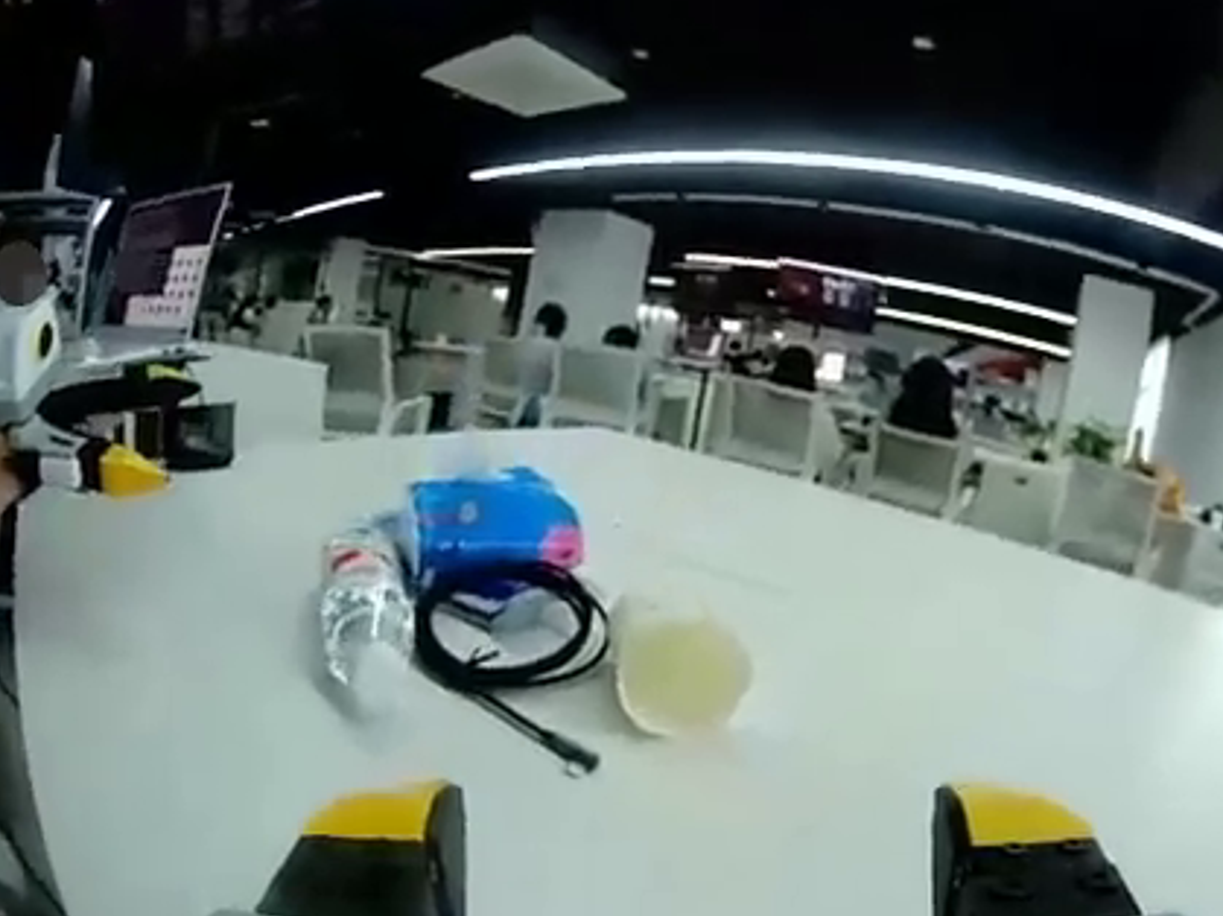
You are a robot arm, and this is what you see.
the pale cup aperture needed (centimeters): 7.5
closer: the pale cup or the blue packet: pale cup
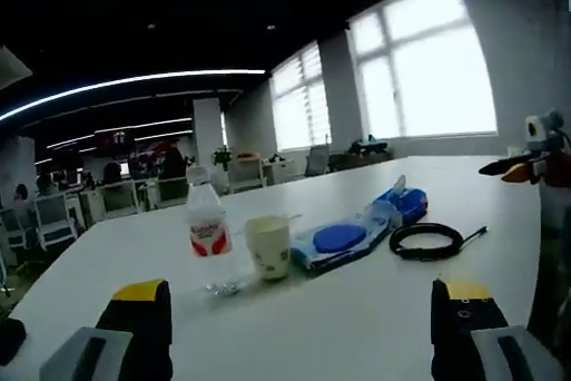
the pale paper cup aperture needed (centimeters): 5.6
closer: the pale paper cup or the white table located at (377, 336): white table
